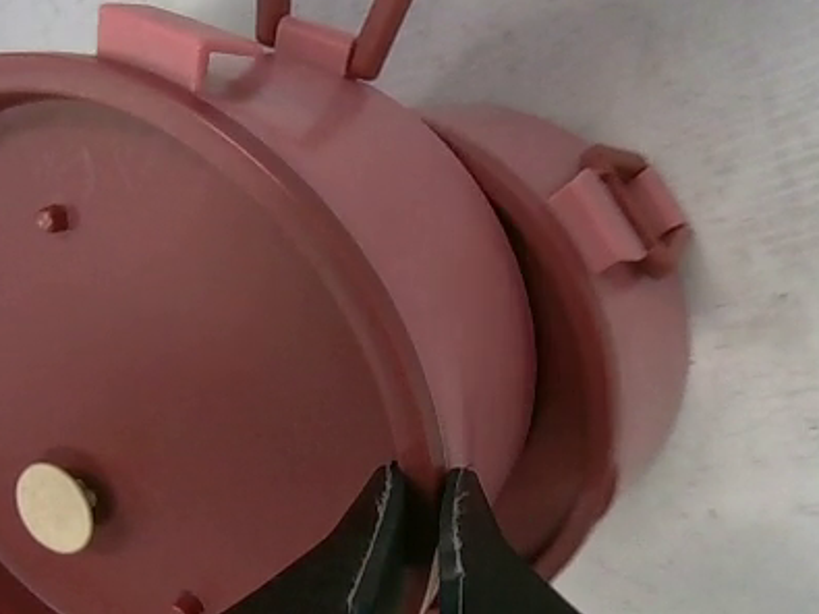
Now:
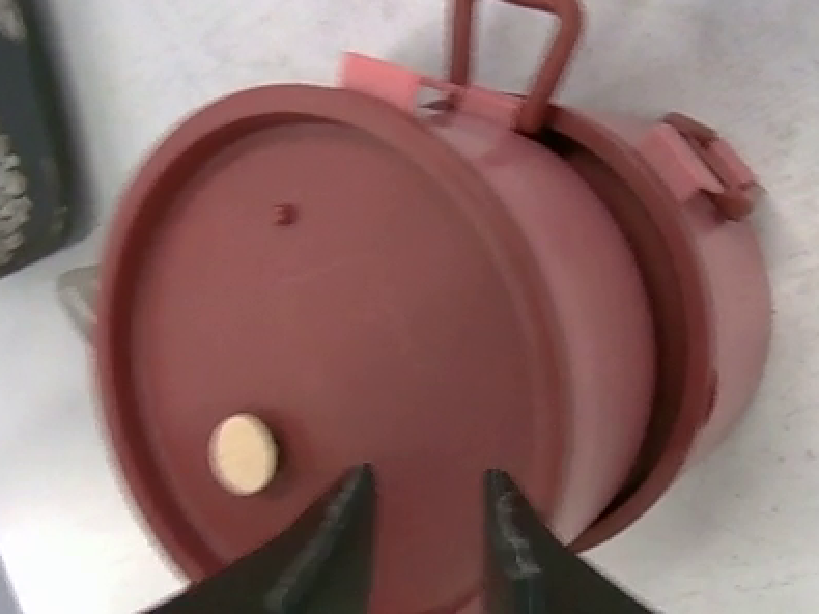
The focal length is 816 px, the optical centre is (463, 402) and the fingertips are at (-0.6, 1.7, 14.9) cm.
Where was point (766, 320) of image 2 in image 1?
[682, 373]
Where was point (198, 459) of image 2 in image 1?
[4, 501]
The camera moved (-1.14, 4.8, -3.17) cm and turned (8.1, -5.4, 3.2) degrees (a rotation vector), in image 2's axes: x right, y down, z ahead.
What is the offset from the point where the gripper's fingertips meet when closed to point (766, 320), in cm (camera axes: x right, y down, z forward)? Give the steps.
Same point in image 1: (682, 373)
Lens distortion: small
Corrected for the turn = (682, 373) rotated by (-8.1, 5.4, -3.2) degrees = (769, 475)
Parallax in y = 475 - 320 = 155 px
Pixels from centre = 475 - 402 = 73 px
Depth = (focal length * move down - pixels from centre * move ahead) / parallax = (816 * 4.8 - 73 * (-3.17)) / 155 = (3916.8 - (-231.41)) / 155 = 4148.21 / 155 = 26.8 cm
Right of the camera = (x - centre x) * depth / focal length = (766 - 463) * 26.8 / 816 = 10.0 cm
Down from the camera = (y - centre y) * depth / focal length = (320 - 402) * 26.8 / 816 = -2.7 cm
From the fingertips = (right, down, depth) - fingertips = (10.0, -2.7, 26.8) - (-0.6, 1.7, 14.9) = (10.6, -4.4, 11.9) cm
Between the fingers? no
